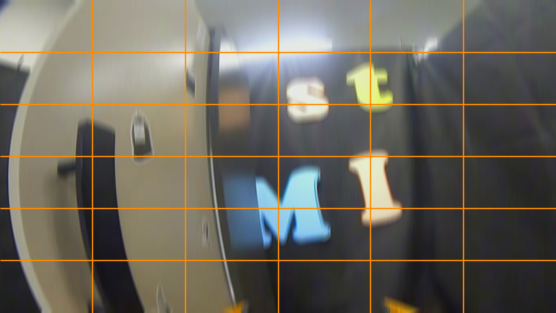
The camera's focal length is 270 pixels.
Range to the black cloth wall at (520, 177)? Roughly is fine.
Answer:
479 mm.
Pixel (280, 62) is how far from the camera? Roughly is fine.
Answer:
1274 mm.
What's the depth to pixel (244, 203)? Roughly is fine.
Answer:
545 mm.
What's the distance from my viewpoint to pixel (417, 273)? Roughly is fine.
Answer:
788 mm.
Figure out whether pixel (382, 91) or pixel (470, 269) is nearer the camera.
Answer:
Pixel (470, 269).
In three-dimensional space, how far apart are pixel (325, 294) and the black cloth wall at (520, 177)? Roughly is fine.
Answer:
832 mm.
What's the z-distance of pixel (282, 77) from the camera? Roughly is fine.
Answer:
1230 mm.
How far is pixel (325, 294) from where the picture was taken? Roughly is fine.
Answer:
839 mm.
